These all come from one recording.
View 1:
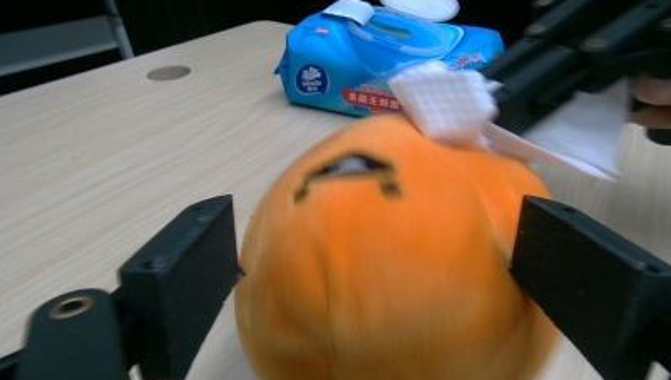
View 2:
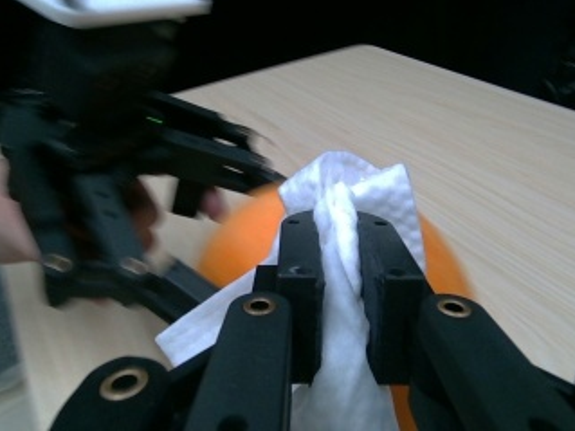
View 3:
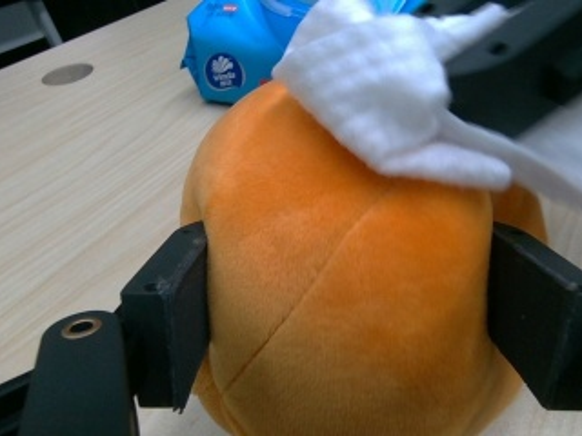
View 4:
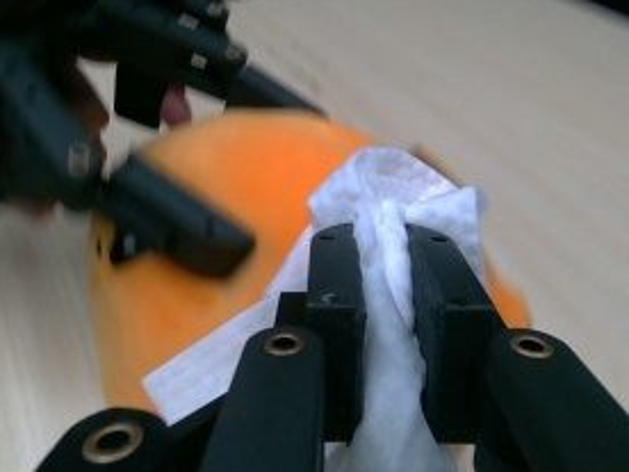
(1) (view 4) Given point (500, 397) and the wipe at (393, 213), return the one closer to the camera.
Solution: point (500, 397)
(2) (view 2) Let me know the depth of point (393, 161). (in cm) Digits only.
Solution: 39.3
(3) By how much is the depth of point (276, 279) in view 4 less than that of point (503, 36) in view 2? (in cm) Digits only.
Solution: 137.1
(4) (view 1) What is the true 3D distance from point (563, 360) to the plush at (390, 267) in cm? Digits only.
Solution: 12.7
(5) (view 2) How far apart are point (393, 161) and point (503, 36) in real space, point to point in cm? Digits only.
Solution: 144.6
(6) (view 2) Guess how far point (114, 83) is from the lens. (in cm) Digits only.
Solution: 15.4
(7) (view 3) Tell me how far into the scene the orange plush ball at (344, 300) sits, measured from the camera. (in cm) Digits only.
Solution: 7.0
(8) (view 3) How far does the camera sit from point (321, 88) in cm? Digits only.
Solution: 7.0
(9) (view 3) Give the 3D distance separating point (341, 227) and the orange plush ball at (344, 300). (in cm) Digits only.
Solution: 1.3
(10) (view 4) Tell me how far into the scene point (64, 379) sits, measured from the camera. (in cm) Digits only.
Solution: 21.2
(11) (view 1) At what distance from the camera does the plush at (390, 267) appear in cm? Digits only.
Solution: 9.8
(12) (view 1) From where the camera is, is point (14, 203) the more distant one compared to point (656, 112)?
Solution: Yes
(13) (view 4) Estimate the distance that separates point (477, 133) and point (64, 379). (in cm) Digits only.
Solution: 28.6
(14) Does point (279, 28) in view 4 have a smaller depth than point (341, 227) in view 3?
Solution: No
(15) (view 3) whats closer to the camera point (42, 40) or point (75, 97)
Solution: point (75, 97)
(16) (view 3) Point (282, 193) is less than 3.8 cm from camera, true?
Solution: No
